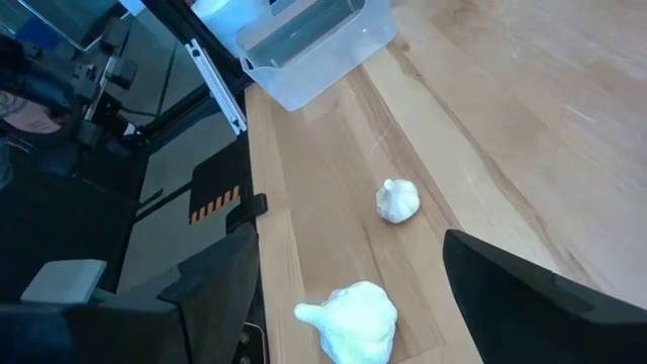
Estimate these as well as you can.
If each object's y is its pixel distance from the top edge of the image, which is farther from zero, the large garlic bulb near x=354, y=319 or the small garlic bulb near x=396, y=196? the large garlic bulb
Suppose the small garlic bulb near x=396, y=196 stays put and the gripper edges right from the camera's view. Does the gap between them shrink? yes
